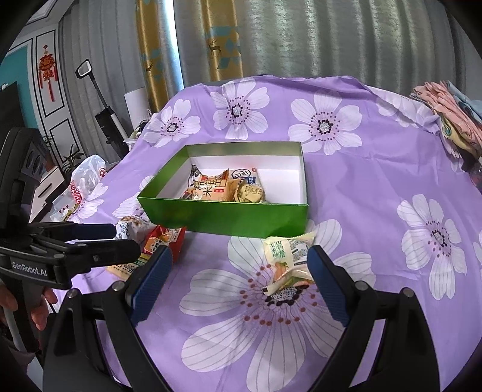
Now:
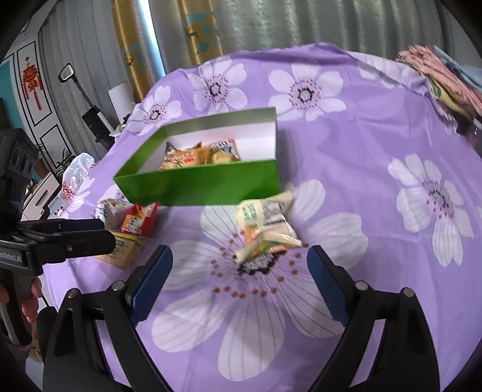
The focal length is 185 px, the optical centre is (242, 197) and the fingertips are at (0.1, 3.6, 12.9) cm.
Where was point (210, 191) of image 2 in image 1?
[237, 223]
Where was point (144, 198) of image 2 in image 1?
[168, 220]
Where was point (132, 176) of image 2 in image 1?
[158, 199]
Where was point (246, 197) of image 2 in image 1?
[274, 234]
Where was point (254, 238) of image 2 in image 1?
[284, 275]
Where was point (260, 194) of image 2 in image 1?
[287, 232]
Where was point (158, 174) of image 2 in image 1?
[187, 202]
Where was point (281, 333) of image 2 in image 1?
[302, 355]
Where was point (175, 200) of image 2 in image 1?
[201, 226]
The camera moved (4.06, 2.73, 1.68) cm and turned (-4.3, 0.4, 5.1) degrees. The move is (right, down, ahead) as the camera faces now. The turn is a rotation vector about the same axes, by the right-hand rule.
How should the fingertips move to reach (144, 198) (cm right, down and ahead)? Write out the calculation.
Match in image 1: (168, 220)
Lens distortion: too large to triangulate
Depth ≈ 27.8 cm
Right of the camera ≈ -16.2 cm
Down from the camera ≈ 0.2 cm
Offset = (right, down, depth) - fingertips = (-16.2, 0.2, 27.8) - (0.1, 3.6, 12.9) = (-16.3, -3.4, 14.9) cm
Would closing now pinch that exact spot? no
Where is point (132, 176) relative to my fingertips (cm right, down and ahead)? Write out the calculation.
Match in image 1: (158, 199)
Lens distortion: too large to triangulate
Depth ≈ 24.6 cm
Right of the camera ≈ -16.7 cm
Down from the camera ≈ -3.1 cm
Offset = (right, down, depth) - fingertips = (-16.7, -3.1, 24.6) - (0.1, 3.6, 12.9) = (-16.8, -6.7, 11.7) cm
Would closing now pinch that exact spot? no
